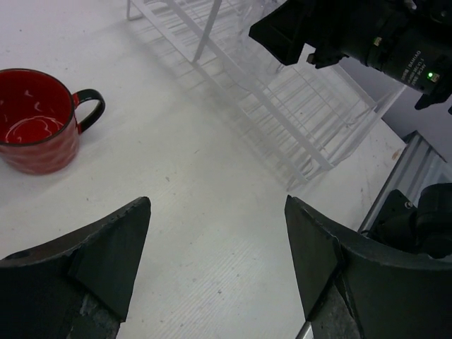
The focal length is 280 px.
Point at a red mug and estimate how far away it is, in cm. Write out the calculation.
Pixel: (41, 131)
Edge pixels: (52, 77), (52, 171)
Apparent size = 171 − 77 = 94 px
Real size ≈ 10.5 cm
Depth = focal length × real size / apparent size = 280 × 10.5 / 94 = 31.3 cm
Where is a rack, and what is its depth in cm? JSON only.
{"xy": [313, 116], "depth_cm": 53.4}
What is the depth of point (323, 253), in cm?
10.2
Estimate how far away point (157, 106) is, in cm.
41.4
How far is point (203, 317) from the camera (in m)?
0.33
